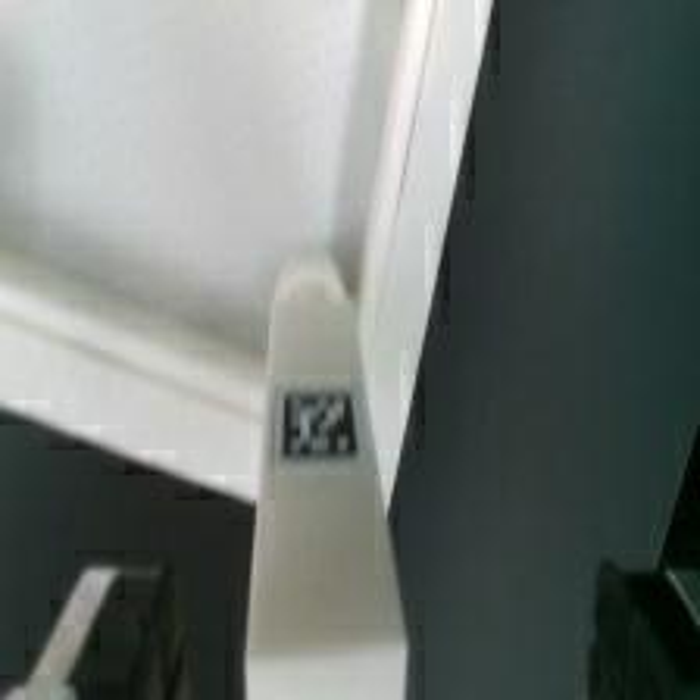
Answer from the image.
which of the surface at (339, 129) and the surface at (545, 364) does the camera see from farther away

surface at (545, 364)

